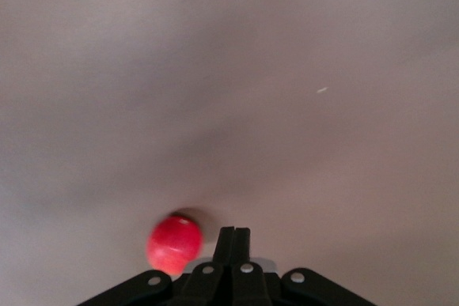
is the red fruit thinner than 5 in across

Yes

